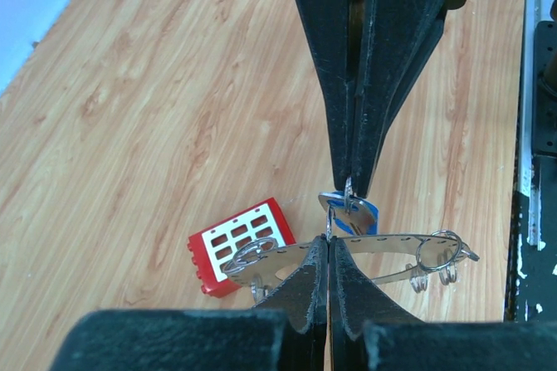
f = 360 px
- Forward gap along the gripper's pointing direction between gripper tips and the red block?
- 13.1 cm
- Relative to my gripper, is the red block on the left or the right?
- left
